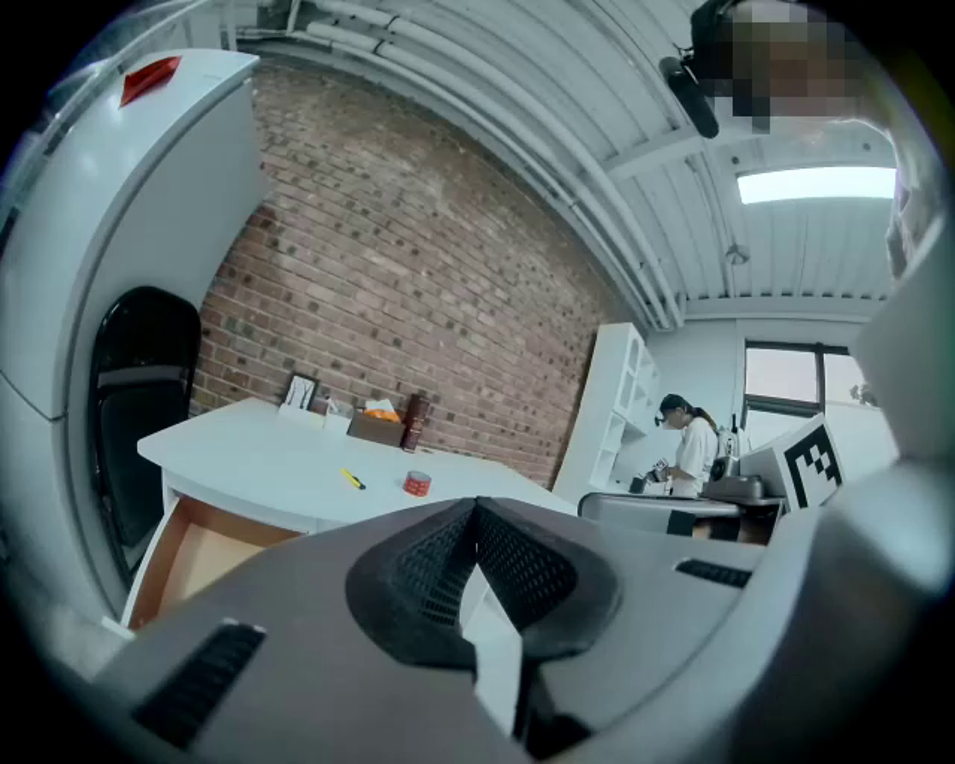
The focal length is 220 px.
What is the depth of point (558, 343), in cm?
150.4
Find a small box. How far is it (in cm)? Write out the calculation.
Pixel: (369, 429)
Opposite edges: (351, 424), (402, 435)
Size in the image = √((402 − 351)² + (435 − 424)²) = 52 px
Real size ≈ 19.8 cm
Depth = focal length × real size ÷ size in the image = 220 × 19.8 ÷ 52 = 83.8 cm
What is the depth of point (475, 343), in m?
1.153
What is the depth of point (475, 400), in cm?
118.2
